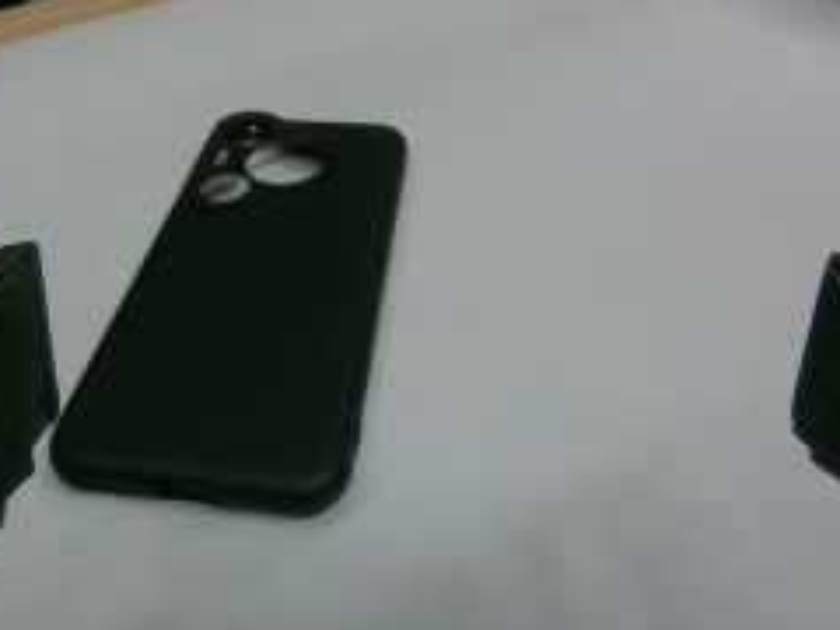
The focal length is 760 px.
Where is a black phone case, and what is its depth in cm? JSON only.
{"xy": [215, 404], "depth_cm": 19.7}
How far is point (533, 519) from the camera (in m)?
0.180
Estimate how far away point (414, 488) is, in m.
0.188
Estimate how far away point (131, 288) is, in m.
0.231
